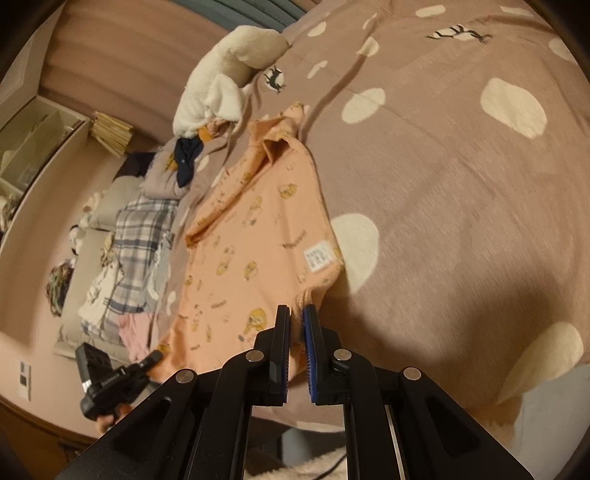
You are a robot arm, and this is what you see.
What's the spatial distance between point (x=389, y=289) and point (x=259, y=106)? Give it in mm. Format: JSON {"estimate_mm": 610}
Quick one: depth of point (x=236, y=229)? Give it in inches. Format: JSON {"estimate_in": 12.6}
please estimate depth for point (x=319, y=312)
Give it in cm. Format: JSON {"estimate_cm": 16.0}
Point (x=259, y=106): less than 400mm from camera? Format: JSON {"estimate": false}
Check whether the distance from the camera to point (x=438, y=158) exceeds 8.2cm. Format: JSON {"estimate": true}
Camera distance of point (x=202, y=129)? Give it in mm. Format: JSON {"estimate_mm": 652}
